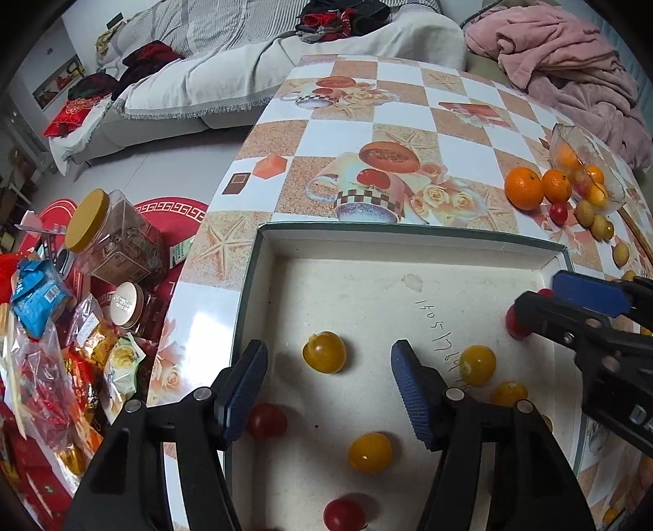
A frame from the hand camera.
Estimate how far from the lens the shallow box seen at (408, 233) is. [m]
0.132 meters.
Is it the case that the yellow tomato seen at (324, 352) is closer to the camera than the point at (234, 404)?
No.
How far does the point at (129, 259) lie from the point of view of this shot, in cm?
30.6 centimeters.
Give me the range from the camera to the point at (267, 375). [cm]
13.5 centimeters.
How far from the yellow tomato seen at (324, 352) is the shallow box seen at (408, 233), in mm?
77 millimeters.
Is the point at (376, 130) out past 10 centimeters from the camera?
Yes.
